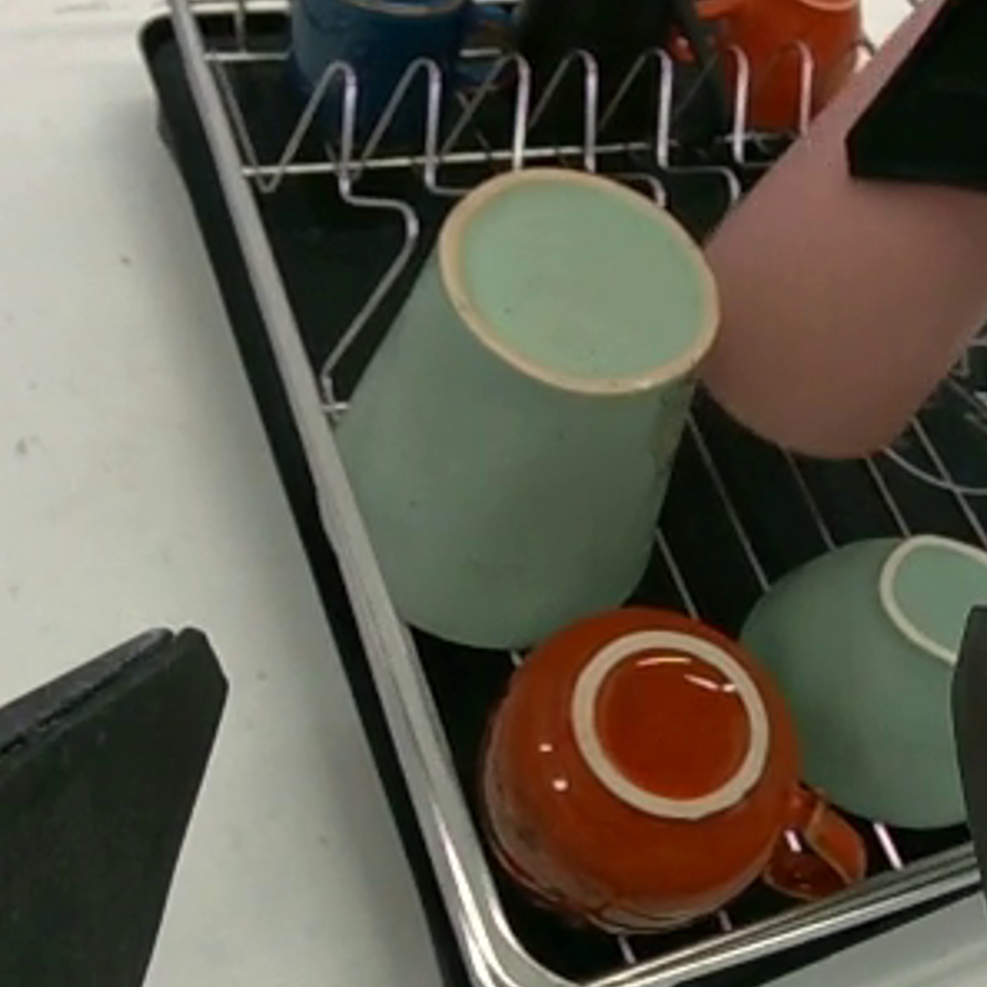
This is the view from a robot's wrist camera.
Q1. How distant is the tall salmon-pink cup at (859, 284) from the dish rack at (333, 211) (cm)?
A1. 23.5 centimeters.

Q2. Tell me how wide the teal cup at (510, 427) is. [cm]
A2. 8.2 centimeters.

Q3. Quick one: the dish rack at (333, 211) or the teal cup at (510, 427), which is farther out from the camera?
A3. The dish rack.

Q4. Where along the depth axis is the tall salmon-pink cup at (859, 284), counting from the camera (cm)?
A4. 34.6 centimeters.

